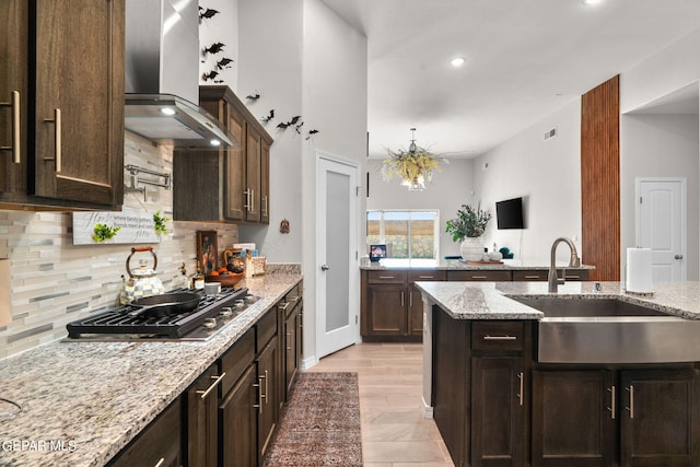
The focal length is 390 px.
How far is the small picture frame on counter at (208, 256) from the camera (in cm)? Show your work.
Endpoints: (205, 230), (207, 276)
True size ~ 35.1 cm
Apparent size = sqrt((207 - 205)**2 + (276 - 230)**2) = 46 px
Distance from the camera = focal length * true size / apparent size = 390 * 35.1 / 46 = 297.6 cm
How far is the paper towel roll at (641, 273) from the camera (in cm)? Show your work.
Endpoints: (640, 247), (639, 294)
True size ~ 27.9 cm
Apparent size = sqrt((640 - 639)**2 + (294 - 247)**2) = 47 px
Distance from the camera = focal length * true size / apparent size = 390 * 27.9 / 47 = 231.5 cm
